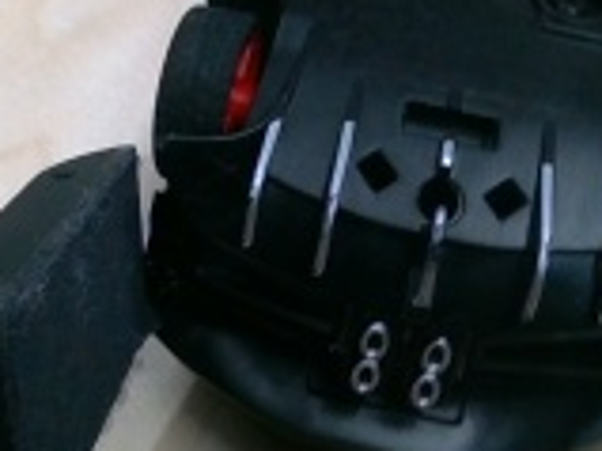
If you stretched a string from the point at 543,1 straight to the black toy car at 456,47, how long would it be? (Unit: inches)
0.5 in.
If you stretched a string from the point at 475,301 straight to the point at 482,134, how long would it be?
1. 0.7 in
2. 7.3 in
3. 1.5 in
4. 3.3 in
1. 0.7 in
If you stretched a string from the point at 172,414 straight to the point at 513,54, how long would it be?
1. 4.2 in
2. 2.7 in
2. 2.7 in
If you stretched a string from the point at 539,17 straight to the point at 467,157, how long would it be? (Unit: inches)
0.8 in.
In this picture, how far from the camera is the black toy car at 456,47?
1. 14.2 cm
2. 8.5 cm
2. 8.5 cm
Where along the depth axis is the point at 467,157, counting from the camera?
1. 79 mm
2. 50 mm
1. 79 mm
